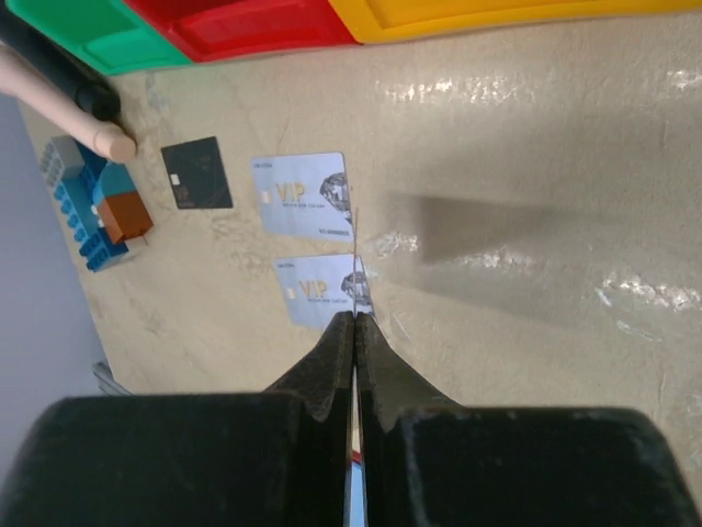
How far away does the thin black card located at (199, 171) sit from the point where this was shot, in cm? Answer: Approx. 33.8 centimeters
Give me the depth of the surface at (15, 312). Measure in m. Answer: Approx. 0.628 meters
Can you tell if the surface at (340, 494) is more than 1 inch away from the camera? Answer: Yes
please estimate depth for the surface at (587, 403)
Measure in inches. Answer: Approx. 8.0 inches
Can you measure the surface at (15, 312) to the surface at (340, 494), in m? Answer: Approx. 0.755 meters
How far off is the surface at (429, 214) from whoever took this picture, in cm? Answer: Approx. 22.2 centimeters
